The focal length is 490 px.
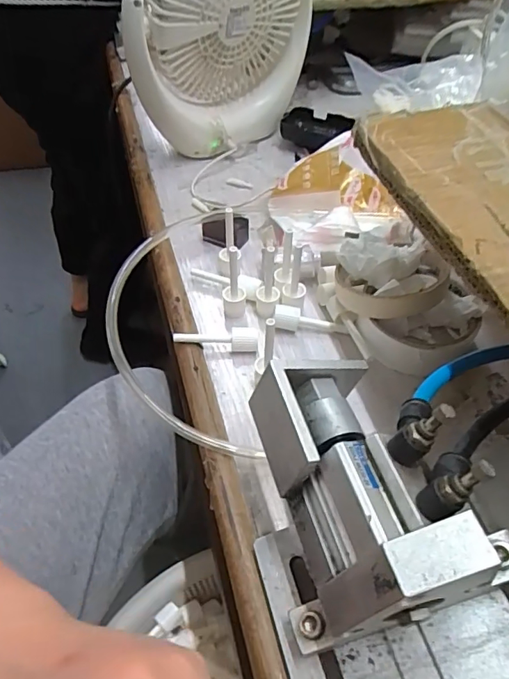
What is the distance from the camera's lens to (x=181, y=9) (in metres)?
0.469

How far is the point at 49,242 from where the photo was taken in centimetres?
170.2

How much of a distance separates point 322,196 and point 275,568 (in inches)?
13.03

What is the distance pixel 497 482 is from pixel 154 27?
18.53 inches

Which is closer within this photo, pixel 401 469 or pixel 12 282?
pixel 401 469

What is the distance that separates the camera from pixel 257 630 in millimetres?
243

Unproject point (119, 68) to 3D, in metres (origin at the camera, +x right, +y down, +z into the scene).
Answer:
(-0.198, -0.390, 0.724)

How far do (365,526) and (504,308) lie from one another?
0.110 metres

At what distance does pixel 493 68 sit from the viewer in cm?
33.6

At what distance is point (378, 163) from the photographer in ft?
1.004

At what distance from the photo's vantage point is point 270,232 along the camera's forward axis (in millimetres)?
416

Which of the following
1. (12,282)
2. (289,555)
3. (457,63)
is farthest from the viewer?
(12,282)

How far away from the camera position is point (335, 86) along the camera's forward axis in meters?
0.685

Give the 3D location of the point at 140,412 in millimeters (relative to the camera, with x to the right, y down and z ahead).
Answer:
(-96, 62, 399)

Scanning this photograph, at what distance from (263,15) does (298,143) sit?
13.1 centimetres

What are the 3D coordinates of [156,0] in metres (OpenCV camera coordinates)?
(-0.092, -0.312, 0.467)

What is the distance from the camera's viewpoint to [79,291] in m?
1.404

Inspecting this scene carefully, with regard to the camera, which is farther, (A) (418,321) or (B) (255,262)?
(B) (255,262)

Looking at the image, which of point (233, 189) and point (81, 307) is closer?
point (233, 189)

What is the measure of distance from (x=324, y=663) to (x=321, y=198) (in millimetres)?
371

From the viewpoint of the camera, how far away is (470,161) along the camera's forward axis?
0.296 meters

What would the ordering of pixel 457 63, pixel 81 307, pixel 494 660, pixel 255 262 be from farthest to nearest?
pixel 81 307 > pixel 457 63 > pixel 255 262 > pixel 494 660

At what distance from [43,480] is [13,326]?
47.89 inches
